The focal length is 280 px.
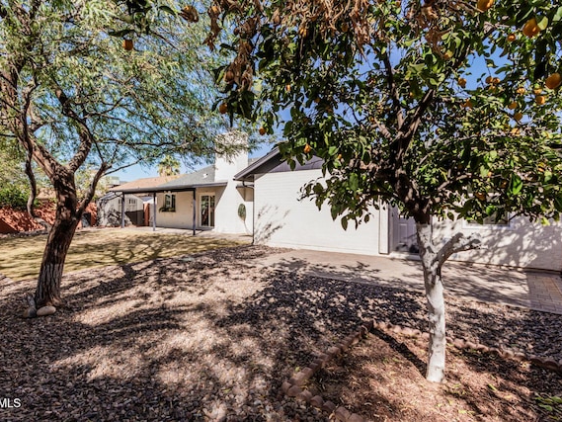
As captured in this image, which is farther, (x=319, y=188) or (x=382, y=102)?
(x=382, y=102)

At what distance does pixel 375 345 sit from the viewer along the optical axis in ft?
11.0

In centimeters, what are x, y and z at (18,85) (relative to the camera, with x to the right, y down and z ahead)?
(-378, -180, 389)

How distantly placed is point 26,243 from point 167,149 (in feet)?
37.8

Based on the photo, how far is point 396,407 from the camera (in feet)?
7.52

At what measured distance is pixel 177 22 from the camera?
14.5 ft

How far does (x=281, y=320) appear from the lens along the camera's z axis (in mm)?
4025

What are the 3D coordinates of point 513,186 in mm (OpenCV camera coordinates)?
(1202, -129, 1547)

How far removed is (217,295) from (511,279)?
6517mm

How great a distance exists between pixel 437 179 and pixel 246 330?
2813mm

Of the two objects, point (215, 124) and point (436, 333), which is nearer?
point (436, 333)

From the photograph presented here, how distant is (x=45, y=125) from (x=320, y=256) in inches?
307

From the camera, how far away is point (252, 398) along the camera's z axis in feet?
7.84

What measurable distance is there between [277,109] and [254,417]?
2.36 m

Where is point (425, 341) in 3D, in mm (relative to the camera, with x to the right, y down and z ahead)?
(1687, 1537, 3449)

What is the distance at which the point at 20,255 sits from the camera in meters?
9.03

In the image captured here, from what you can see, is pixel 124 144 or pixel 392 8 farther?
pixel 124 144

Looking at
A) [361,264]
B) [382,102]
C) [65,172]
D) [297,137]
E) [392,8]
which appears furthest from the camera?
[361,264]

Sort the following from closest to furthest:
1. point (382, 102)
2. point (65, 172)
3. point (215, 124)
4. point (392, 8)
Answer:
1. point (392, 8)
2. point (382, 102)
3. point (65, 172)
4. point (215, 124)

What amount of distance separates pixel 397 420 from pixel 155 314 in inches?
133

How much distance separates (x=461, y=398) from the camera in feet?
8.03

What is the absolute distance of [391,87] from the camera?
95.6 inches

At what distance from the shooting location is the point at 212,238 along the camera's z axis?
13792 mm
